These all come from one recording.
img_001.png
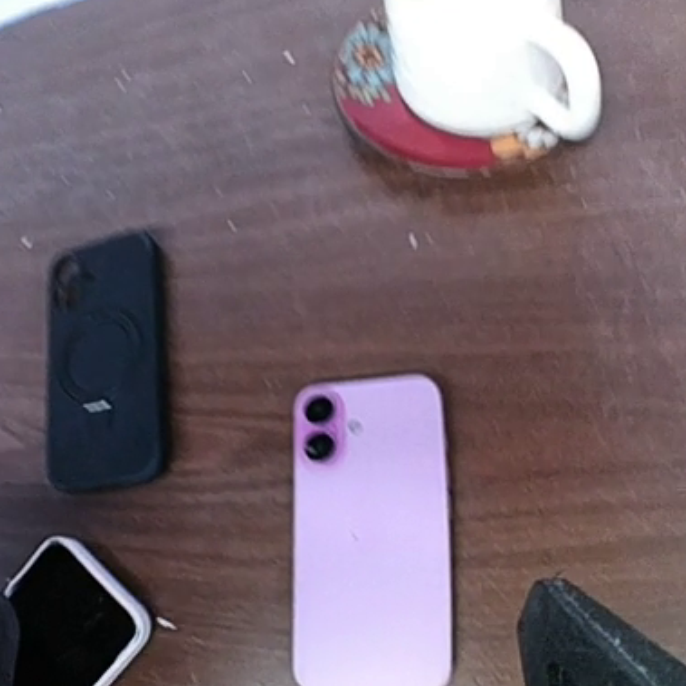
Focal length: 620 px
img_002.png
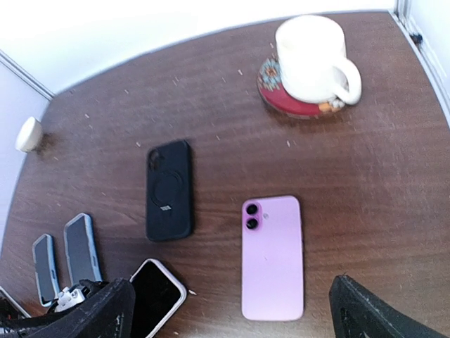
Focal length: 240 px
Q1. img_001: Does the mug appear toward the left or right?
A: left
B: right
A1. B: right

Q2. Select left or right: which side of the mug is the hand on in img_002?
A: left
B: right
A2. A: left

